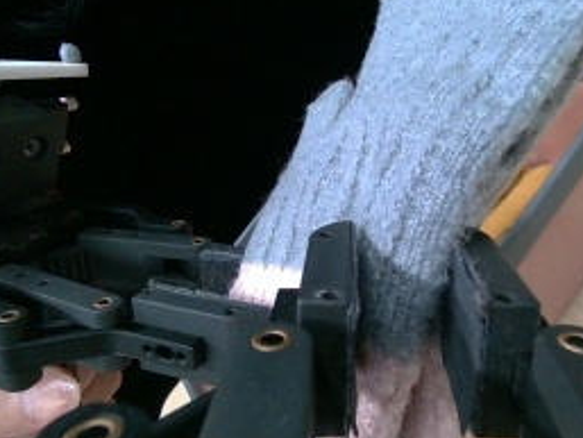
Input: State how much farther from the camera the surface at 377,302 is than the surface at 556,334. Answer in m.
Output: Approximately 0.028 m
Input: Q: distance between the surface at 495,37 and the surface at 507,82 (m)?
Output: Approximately 0.012 m
Input: Not the pixel distance, the real one: how far is the surface at 436,53 from the surface at 389,309 (m)?
Output: Approximately 0.059 m
Input: What's the camera depth reading for the surface at 436,53 (m)?
Output: Approximately 0.109 m
Input: For this image, determine the depth of the surface at 470,237. Answer in m.
Output: Approximately 0.090 m
Input: What is the distance between the camera and the surface at 389,309 (m)?
Output: Approximately 0.091 m
